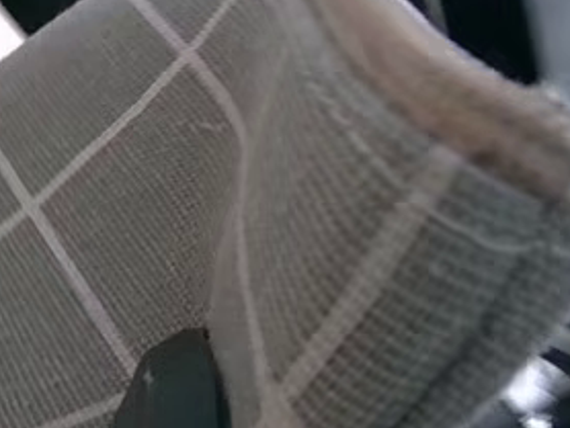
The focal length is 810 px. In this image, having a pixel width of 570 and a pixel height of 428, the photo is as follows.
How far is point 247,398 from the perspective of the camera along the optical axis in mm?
65

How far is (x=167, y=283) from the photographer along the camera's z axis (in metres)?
0.103

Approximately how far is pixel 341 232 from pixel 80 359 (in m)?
0.050

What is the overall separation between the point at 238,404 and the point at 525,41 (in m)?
0.095

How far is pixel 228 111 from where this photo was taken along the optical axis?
113 millimetres

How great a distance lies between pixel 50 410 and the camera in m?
0.095

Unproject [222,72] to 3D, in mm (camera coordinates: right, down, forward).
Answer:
(-9, -20, 117)

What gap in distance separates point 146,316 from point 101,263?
0.044 ft

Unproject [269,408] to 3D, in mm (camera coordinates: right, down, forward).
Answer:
(-1, 15, 63)

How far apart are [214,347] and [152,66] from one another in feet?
0.213

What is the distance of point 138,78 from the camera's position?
12.9 centimetres

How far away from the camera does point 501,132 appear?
62 mm

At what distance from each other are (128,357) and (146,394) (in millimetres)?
31

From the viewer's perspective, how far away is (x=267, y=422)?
6.3 cm

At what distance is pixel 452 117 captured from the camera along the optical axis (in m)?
0.064

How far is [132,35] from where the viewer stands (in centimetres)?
13.6

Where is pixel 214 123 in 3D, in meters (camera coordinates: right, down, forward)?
(-0.010, -0.012, 0.114)
